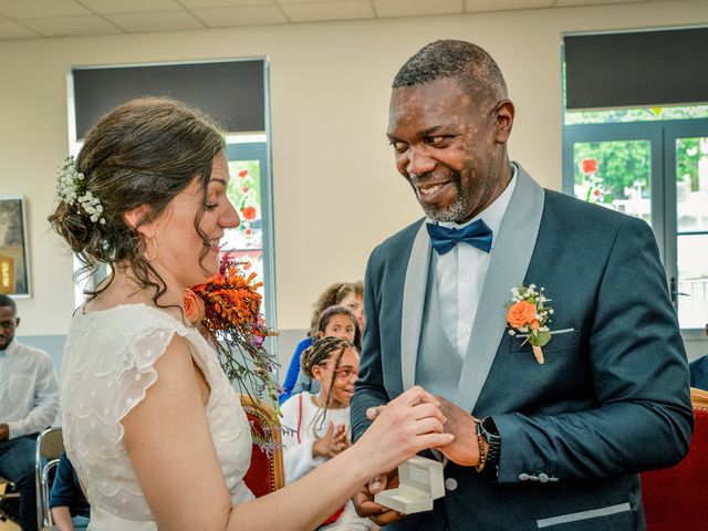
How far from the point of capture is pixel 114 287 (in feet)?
5.12

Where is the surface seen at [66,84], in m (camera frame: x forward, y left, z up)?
(7.29, 2.89, 1.82)

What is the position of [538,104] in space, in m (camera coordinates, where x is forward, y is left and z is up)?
(6.66, -1.69, 1.48)

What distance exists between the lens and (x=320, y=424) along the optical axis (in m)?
3.30

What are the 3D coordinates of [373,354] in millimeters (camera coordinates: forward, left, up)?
(1923, -51, -237)

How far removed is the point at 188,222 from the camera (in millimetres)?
1547

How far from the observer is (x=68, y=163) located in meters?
1.65

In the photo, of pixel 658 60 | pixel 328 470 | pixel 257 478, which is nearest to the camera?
pixel 328 470

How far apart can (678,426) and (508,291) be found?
0.44 metres

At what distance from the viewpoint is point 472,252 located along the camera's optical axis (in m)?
1.77

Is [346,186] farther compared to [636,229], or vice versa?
[346,186]

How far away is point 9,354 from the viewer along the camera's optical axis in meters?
5.34

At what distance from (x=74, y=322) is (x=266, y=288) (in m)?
5.58

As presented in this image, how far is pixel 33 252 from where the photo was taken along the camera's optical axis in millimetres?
7379

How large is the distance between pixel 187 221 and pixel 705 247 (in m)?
6.41

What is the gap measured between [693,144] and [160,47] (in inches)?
204

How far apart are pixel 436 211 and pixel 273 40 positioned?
18.9 ft

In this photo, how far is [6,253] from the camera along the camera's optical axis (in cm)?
731

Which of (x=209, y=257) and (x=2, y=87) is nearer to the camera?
(x=209, y=257)

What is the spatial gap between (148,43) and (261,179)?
5.69 ft

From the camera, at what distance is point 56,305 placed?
732cm

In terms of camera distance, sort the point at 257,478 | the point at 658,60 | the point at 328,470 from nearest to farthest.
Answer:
1. the point at 328,470
2. the point at 257,478
3. the point at 658,60
